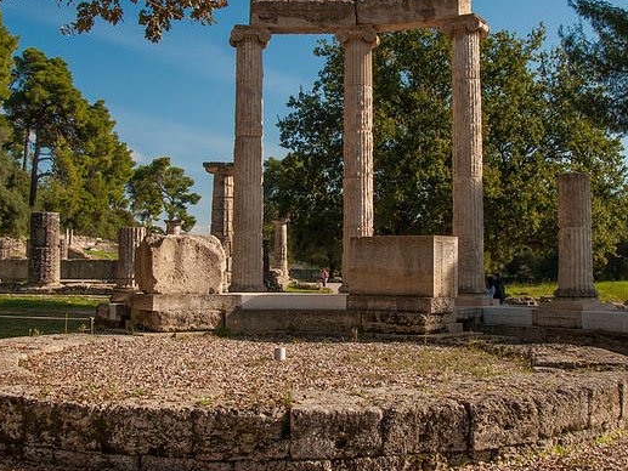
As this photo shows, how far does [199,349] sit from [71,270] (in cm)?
2874

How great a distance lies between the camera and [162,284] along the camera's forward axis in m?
10.7

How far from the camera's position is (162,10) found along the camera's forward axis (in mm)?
8934

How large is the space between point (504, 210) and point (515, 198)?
46 centimetres

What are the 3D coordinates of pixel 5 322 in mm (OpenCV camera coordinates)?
(-6334, 1777, 15083)

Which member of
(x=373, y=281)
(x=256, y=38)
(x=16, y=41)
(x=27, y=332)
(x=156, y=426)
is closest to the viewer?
(x=156, y=426)

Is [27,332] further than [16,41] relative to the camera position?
No

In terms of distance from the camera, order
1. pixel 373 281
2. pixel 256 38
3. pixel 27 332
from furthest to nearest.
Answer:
pixel 256 38 → pixel 27 332 → pixel 373 281

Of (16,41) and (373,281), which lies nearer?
(373,281)

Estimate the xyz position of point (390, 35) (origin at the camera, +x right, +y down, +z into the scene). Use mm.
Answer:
(2359, -6146, 21818)

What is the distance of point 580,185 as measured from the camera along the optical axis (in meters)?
11.5

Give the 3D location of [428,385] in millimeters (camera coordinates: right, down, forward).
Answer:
(883, 1153, 5543)

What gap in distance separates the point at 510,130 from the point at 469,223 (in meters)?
7.54

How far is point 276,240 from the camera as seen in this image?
124 ft

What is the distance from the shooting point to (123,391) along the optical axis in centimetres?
515

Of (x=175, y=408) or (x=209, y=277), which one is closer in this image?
(x=175, y=408)

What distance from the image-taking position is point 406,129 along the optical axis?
69.0 ft

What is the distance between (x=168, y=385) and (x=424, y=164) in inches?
607

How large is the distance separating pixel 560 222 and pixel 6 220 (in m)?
41.0

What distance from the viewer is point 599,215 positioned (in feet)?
68.1

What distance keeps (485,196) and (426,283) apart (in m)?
10.4

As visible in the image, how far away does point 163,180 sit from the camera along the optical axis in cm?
7567

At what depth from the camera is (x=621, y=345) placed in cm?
993
